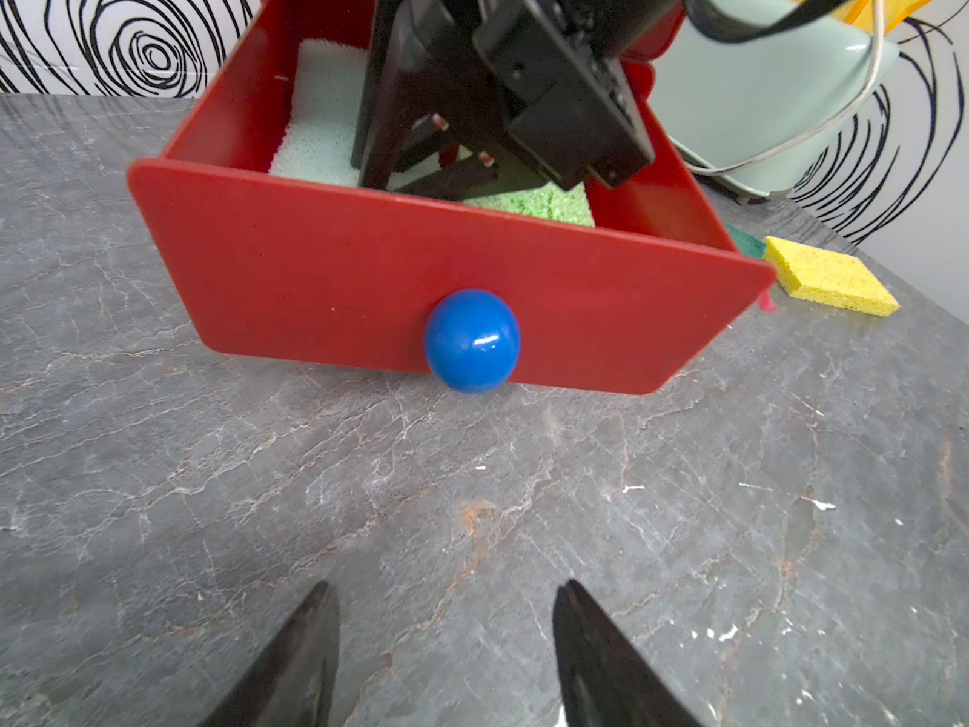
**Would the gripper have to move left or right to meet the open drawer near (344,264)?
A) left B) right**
A

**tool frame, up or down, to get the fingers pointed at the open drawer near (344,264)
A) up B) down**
A

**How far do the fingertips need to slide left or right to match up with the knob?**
Right: 0.8 cm

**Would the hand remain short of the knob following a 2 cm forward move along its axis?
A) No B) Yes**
B

